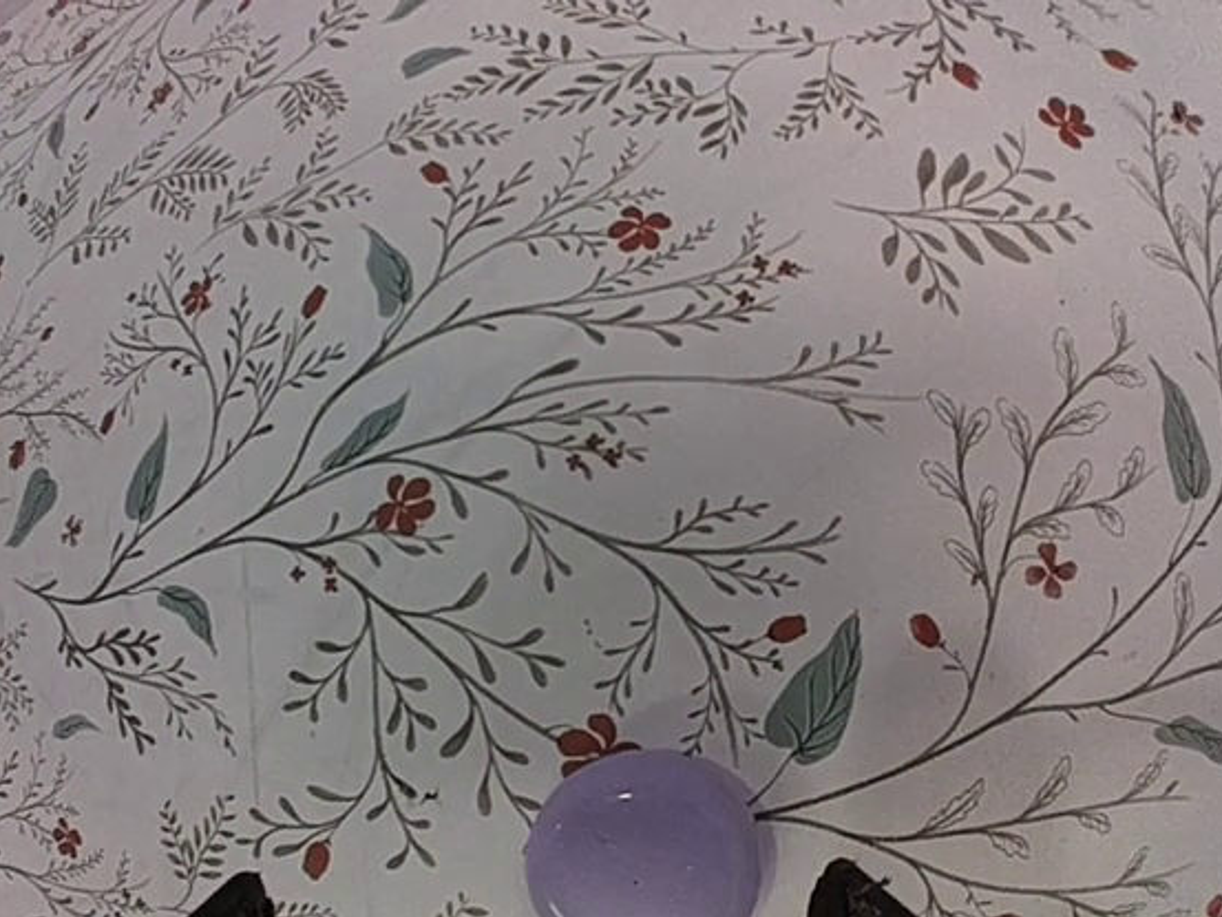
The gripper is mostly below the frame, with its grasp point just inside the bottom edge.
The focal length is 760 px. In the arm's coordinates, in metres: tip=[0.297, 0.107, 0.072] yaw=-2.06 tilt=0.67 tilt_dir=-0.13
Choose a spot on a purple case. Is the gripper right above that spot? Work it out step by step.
Purple case: pixel (644, 860)
Spot straight below the gripper: (608, 829)
Error right in the image ≈ 0.007 m
Error up in the image ≈ -0.007 m
Image right, in the arm's axes = (cos(yaw), sin(yaw)) = (cos(-2.06), sin(-2.06)) = (-0.470, -0.883)
Image up, in the arm's axes = (-sin(yaw), cos(yaw)) = (0.883, -0.470)
Move = error right * image right + error up * image up = 0.007 * (-0.470, -0.883) + (-0.007) * (0.883, -0.470) = (-0.009, -0.003) m
New position = tip + move = (0.297, 0.107) + (-0.009, -0.003) = (0.288, 0.104) m
Length of the move = sqrt((-0.009)^2 + (-0.003)^2) = 0.009 m
Lined up (within 0.02 m)? 0.009 < 0.02, so yes
